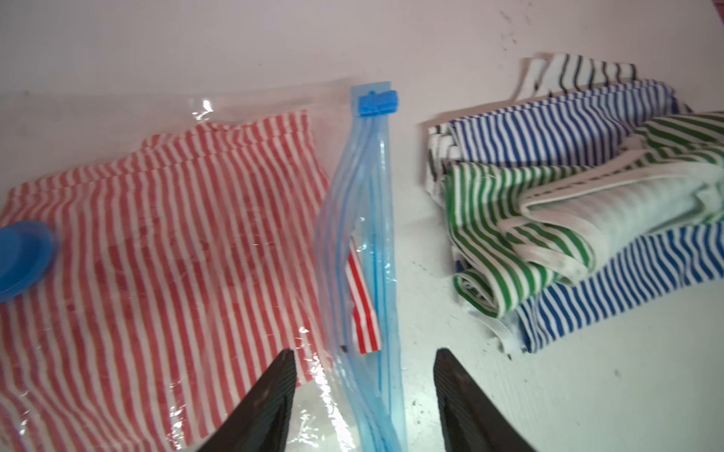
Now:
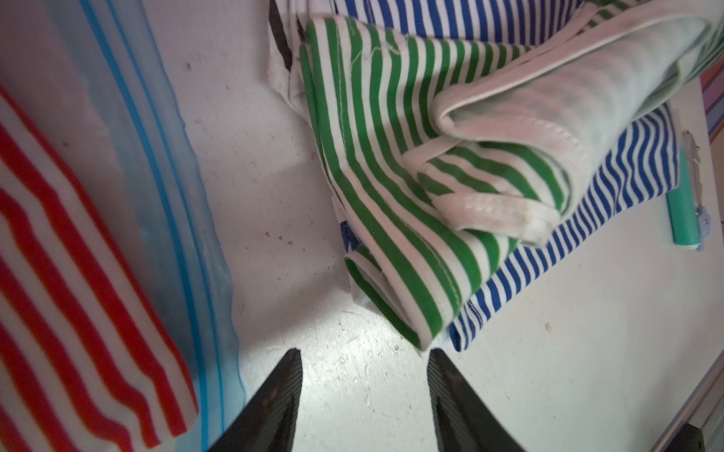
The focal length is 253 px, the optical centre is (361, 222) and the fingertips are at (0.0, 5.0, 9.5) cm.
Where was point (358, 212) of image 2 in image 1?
[468, 248]
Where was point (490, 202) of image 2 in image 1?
[545, 252]
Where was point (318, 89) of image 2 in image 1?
[452, 195]
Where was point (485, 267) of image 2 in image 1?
[538, 281]
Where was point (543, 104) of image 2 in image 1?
[582, 210]
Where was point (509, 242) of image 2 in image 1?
[553, 273]
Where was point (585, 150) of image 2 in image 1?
[604, 237]
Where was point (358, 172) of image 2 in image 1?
[469, 235]
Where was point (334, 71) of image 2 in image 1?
[461, 187]
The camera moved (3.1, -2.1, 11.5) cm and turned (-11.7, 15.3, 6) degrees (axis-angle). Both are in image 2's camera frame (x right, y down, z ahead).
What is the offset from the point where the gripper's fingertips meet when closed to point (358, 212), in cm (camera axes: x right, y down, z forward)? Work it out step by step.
In image 1: (468, 248)
Lens distortion: small
With the camera's turn undone = (468, 248) rotated by (11.7, -15.3, -6) degrees = (394, 189)
Disparity in x = 394 - 358 = 36 px
Pixels from centre = 394 - 361 = 33 px
Depth = (focal length × move right - pixels from centre × move ahead) / disparity = (253 × 3.1 - 33 × 11.5) / 36 = (784.3 - 379.5) / 36 = 404.8 / 36 = 11.2 cm
Right of the camera = (x - centre x) × depth / focal length = (358 - 361) × 11.2 / 253 = -0.1 cm
Down from the camera = (y - centre y) × depth / focal length = (212 - 222) × 11.2 / 253 = -0.4 cm
Offset = (right, down, depth) - fingertips = (-0.1, -0.4, 11.2) - (0.0, 5.0, 9.5) = (-0.1, -5.4, 1.7) cm
Between the fingers? no
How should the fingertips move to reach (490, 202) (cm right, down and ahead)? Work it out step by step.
In image 1: (545, 252)
Lens distortion: small
With the camera's turn undone = (545, 252) rotated by (11.7, -15.3, -6) degrees = (456, 186)
Disparity in x = 456 - 490 = -34 px
Pixels from centre = 456 - 361 = 95 px
Depth = (focal length × move right - pixels from centre × move ahead) / disparity = (253 × 3.1 - 95 × 11.5) / (-34) = (784.3 - 1092.5) / (-34) = -308.2 / (-34) = 9.1 cm
Right of the camera = (x - centre x) × depth / focal length = (490 - 361) × 9.1 / 253 = 4.6 cm
Down from the camera = (y - centre y) × depth / focal length = (202 - 222) × 9.1 / 253 = -0.7 cm
Offset = (right, down, depth) - fingertips = (4.6, -0.7, 9.1) - (0.0, 5.0, 9.5) = (4.6, -5.7, -0.4) cm
Between the fingers? no
